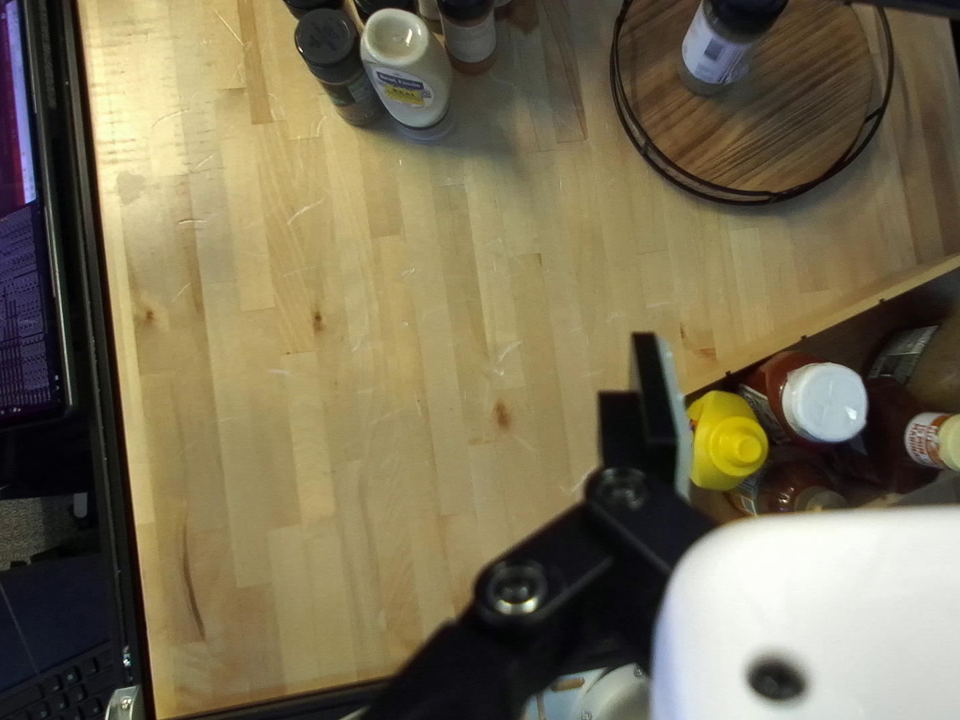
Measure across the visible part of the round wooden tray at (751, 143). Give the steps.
Real size ≈ 24.2 cm
Opposite edges: (615, 101), (885, 101)
Size in pixels = 885 − 615 = 270 px
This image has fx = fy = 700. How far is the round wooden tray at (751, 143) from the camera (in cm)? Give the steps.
Depth = focal length × real size ÷ size in pixels = 700 × 24.2 ÷ 270 = 62.7 cm
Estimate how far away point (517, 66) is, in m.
0.614
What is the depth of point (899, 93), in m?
0.644
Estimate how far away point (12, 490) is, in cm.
85.0
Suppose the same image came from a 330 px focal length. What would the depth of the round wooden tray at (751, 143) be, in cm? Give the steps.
Depth = focal length × real size ÷ size in pixels = 330 × 24.2 ÷ 270 = 29.6 cm
